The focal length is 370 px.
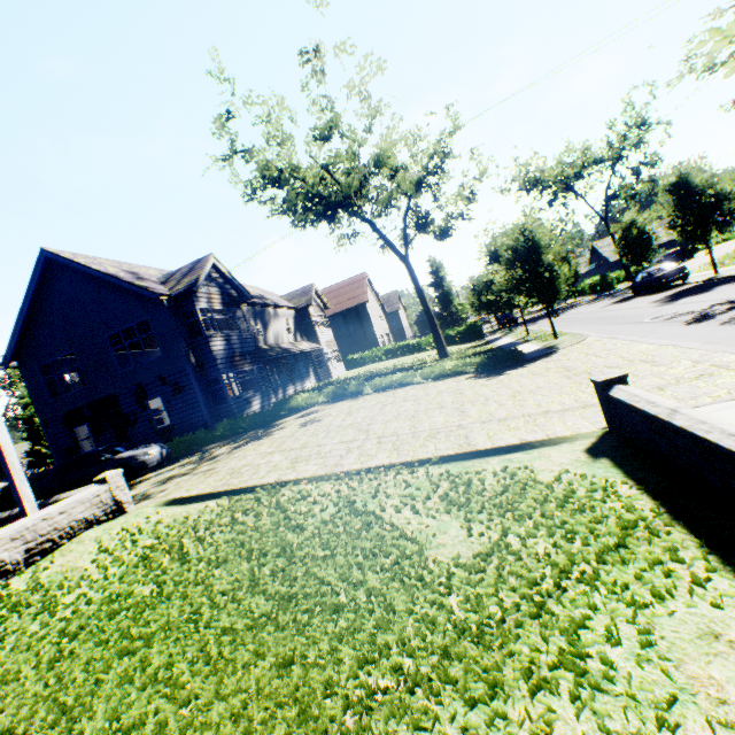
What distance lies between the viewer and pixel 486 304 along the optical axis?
4053 centimetres

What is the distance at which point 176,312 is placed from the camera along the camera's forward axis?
17812 mm

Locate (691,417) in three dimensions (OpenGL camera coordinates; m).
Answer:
(3.55, -0.55, -4.02)

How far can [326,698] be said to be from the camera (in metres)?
2.94

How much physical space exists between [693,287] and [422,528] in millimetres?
24983

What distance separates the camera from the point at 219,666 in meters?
3.45

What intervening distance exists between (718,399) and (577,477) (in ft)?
10.1

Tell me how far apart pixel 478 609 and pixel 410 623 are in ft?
2.13

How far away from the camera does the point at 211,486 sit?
28.5ft

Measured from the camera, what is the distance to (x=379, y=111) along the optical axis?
20.3 metres

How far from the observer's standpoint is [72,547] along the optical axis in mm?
7254

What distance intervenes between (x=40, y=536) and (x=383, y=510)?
680 centimetres

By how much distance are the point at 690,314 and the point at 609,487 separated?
1328 cm

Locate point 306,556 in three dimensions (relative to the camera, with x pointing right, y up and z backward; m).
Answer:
(-0.83, -2.55, -4.96)

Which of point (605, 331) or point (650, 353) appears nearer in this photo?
point (650, 353)

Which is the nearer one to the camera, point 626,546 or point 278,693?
point 278,693

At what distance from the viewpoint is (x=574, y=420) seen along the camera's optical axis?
7.09 m

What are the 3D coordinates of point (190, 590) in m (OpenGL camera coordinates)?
(-2.33, -2.93, -4.82)

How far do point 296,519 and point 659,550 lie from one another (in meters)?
4.77

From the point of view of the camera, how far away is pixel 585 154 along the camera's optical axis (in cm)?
4416

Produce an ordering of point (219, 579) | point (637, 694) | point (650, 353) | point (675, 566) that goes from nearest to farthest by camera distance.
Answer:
point (637, 694) → point (675, 566) → point (219, 579) → point (650, 353)

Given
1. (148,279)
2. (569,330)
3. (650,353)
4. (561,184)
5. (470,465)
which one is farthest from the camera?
(561,184)

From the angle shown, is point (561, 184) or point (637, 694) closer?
point (637, 694)
